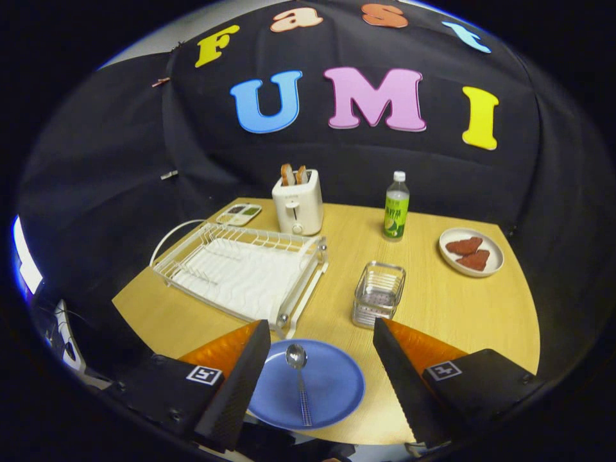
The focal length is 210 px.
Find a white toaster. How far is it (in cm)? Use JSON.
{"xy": [299, 201], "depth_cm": 53.5}
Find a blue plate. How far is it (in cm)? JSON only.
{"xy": [333, 376], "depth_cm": 25.8}
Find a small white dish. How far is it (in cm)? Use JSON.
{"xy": [453, 235], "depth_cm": 52.7}
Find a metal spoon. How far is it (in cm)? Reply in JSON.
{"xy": [299, 364], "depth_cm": 27.1}
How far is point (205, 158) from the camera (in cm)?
85.4
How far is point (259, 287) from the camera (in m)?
0.433
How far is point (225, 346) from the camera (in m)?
0.095
